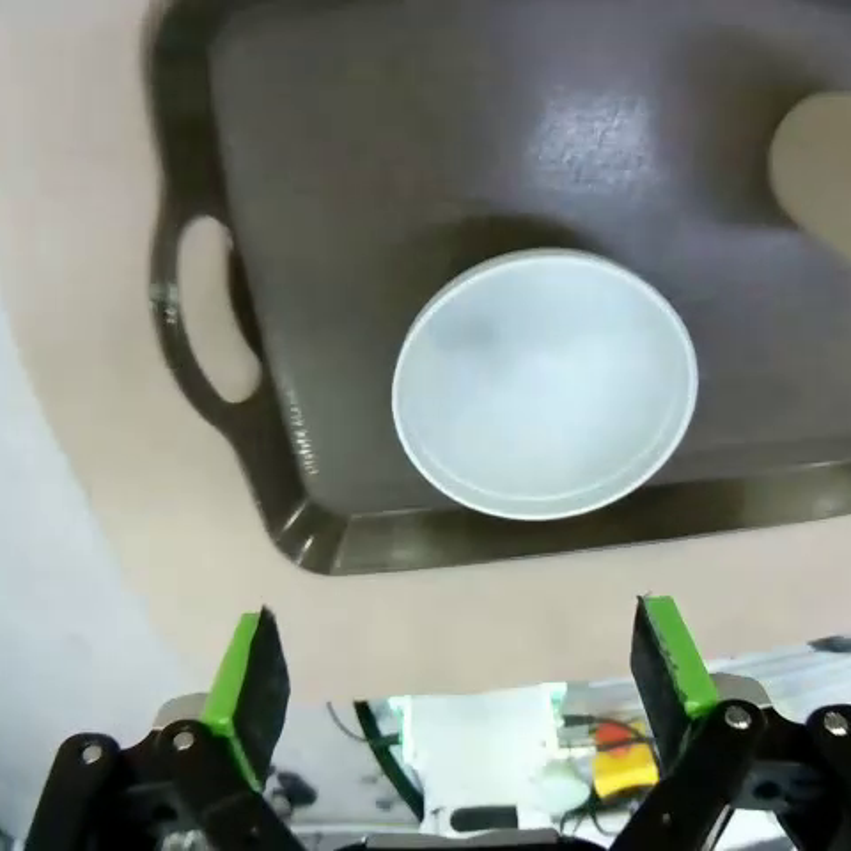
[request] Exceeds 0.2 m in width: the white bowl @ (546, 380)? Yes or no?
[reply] no
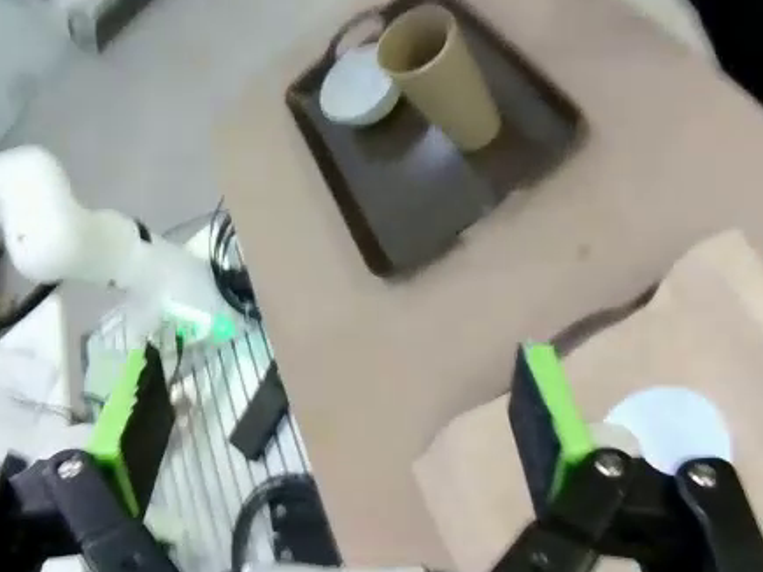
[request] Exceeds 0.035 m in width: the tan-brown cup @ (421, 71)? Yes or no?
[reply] yes
